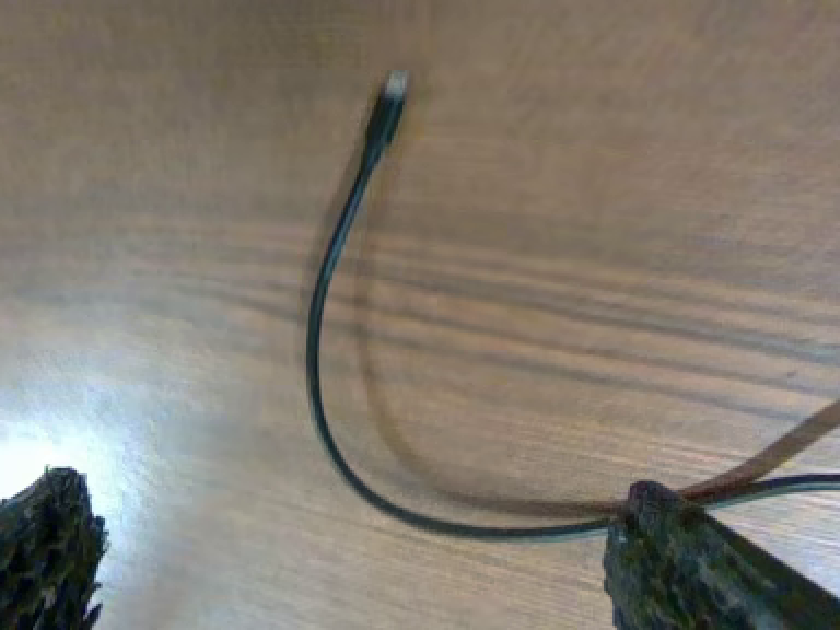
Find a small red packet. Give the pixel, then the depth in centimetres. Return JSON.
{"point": null, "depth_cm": null}
